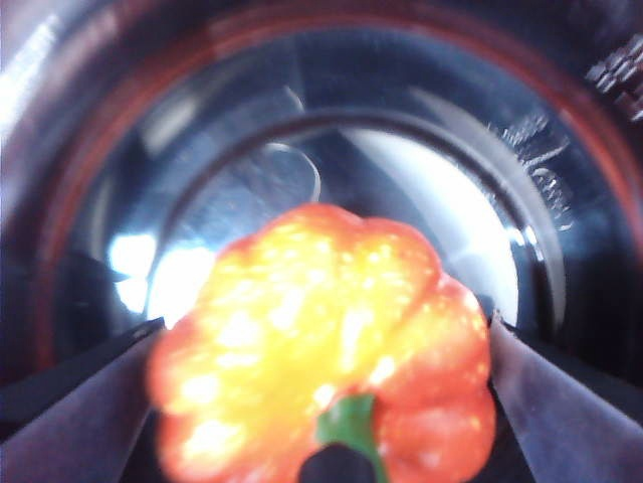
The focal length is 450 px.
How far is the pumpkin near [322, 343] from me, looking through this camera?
8.8 centimeters.
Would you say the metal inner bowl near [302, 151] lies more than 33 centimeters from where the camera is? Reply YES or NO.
NO.
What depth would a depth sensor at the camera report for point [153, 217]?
15.9 centimeters.
